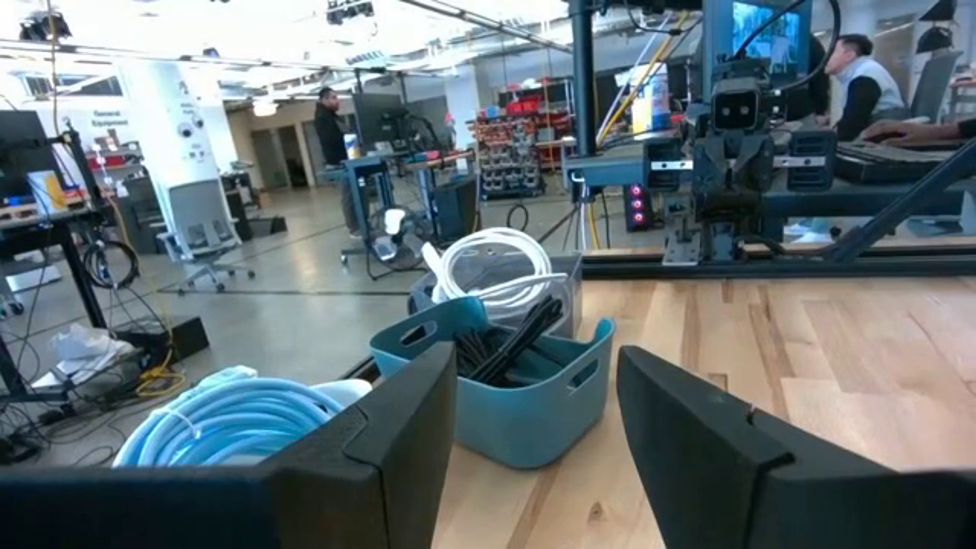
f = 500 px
The teal bin near (x=511, y=400) lies ahead of the gripper tips, along the gripper axis, by 7.5in.
In the camera picture, the jaws need to travel toward the teal bin near (x=511, y=400) by going down.
